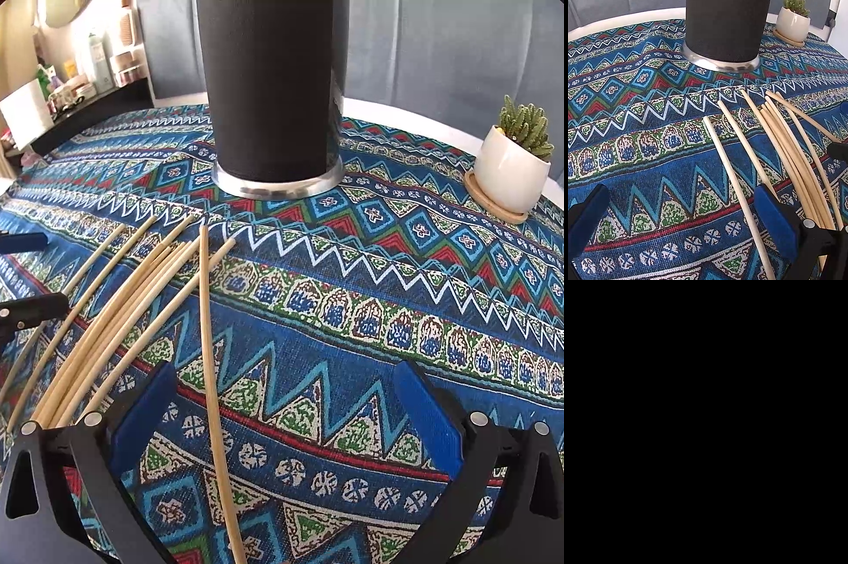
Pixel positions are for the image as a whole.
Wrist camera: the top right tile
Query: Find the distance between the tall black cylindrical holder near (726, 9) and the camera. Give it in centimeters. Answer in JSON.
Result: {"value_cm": 15}
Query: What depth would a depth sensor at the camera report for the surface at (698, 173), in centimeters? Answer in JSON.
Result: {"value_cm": 12}
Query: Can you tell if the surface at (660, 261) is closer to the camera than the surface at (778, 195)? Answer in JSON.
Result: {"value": true}
